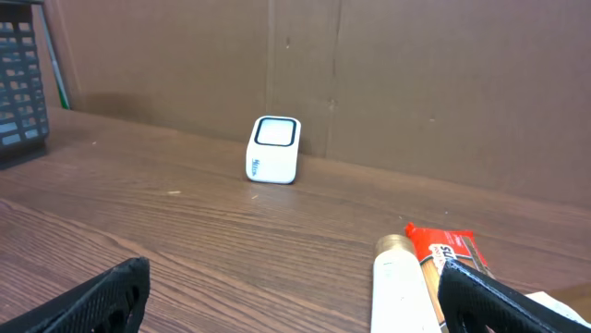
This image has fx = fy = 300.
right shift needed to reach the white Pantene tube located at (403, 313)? Yes.
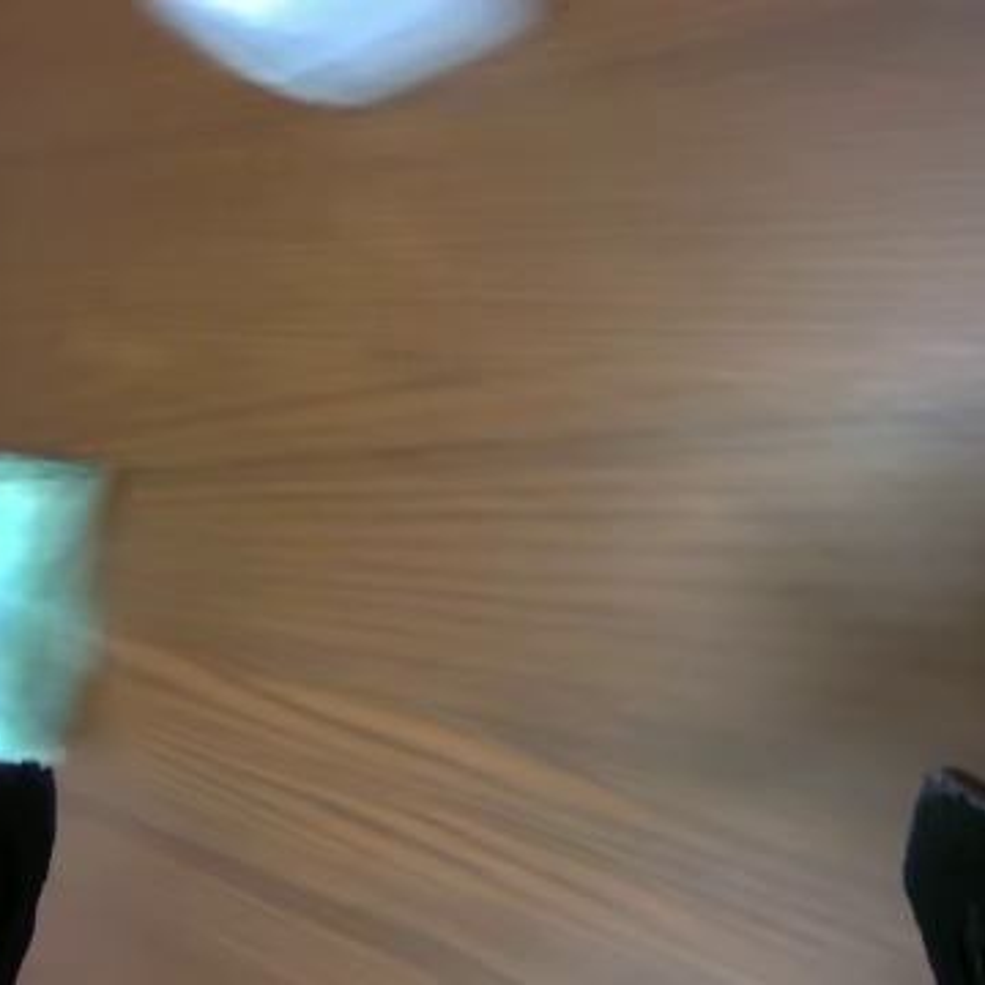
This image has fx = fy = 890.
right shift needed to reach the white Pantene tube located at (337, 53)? No.
